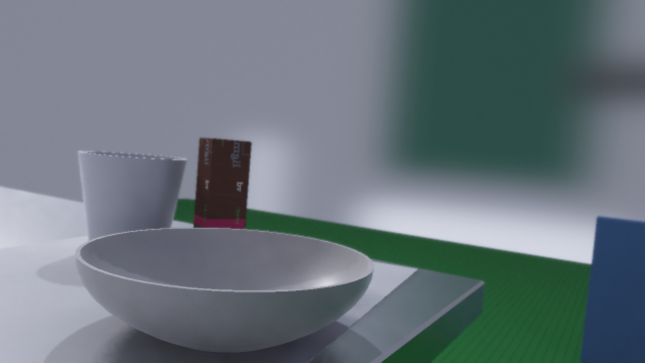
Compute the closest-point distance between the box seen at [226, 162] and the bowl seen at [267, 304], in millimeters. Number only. 65
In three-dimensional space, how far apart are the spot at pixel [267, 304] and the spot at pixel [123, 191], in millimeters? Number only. 220
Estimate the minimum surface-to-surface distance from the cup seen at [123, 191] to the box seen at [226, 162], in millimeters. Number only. 9
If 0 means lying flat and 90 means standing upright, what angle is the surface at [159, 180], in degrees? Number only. 81
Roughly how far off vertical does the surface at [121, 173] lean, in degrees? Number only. 9
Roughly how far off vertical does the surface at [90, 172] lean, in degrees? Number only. 9
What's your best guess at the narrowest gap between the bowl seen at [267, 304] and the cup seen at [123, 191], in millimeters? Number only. 78
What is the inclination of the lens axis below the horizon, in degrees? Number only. 3
